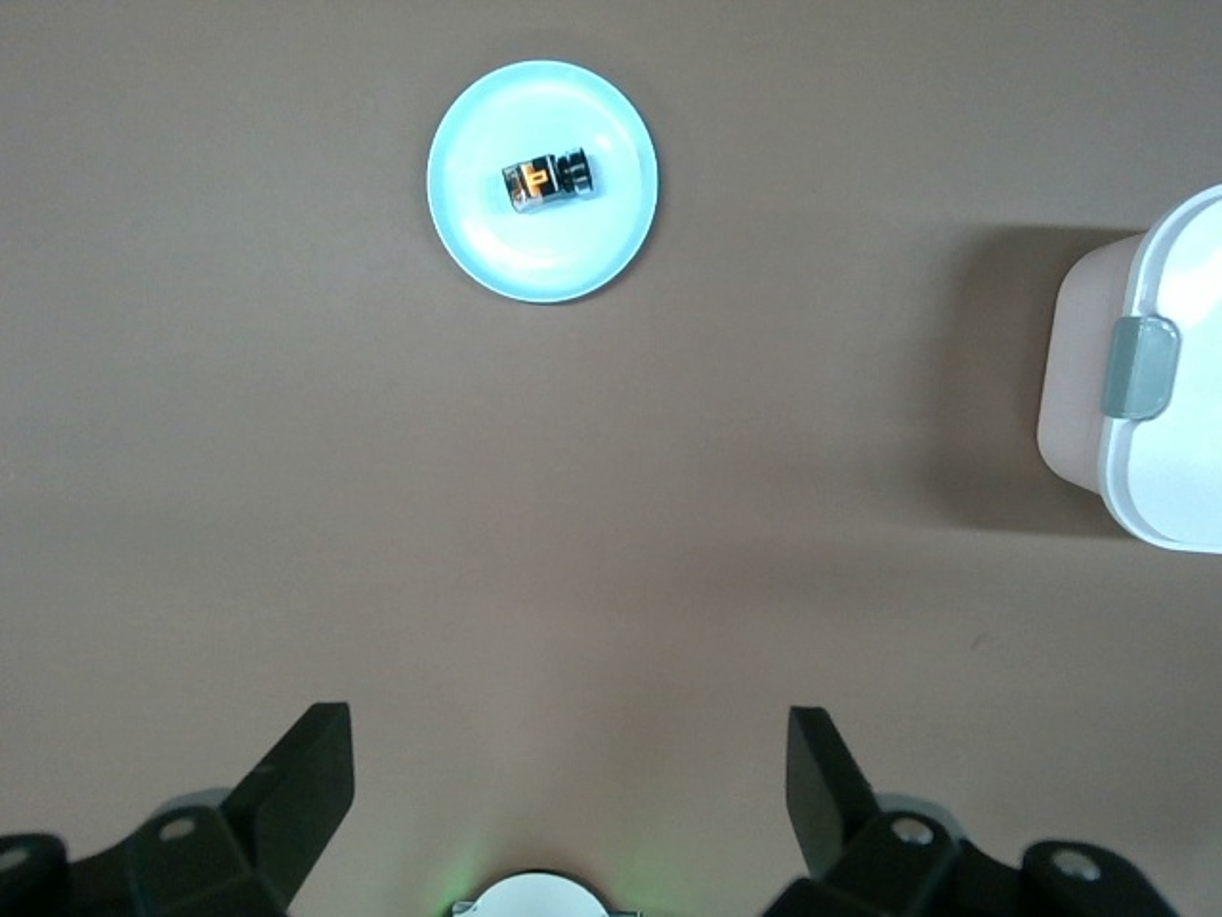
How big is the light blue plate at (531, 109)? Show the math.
Actual span ≈ 18.8 cm
Edge pixels: (543, 62), (543, 302)
Apparent span = 302 - 62 = 240 px
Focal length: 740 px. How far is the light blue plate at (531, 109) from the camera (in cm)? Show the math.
Depth = focal length · actual span / apparent span = 740 · 18.8 / 240 = 58.0 cm
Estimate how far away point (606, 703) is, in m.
0.69
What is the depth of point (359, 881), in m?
0.72
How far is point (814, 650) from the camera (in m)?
0.67
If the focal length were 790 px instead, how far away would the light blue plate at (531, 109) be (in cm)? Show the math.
Depth = focal length · actual span / apparent span = 790 · 18.8 / 240 = 61.9 cm
